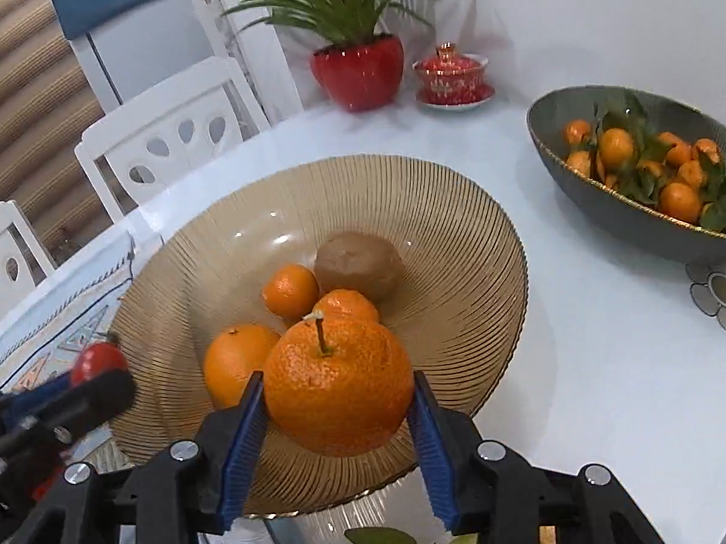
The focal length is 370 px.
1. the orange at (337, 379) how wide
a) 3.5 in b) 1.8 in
b
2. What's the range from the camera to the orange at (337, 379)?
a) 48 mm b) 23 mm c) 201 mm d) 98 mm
d
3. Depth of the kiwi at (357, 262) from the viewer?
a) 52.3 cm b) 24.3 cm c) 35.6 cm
b
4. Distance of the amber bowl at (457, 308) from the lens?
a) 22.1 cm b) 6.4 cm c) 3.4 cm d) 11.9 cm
a
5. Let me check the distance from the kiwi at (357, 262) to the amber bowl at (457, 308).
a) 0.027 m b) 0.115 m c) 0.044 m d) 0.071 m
d
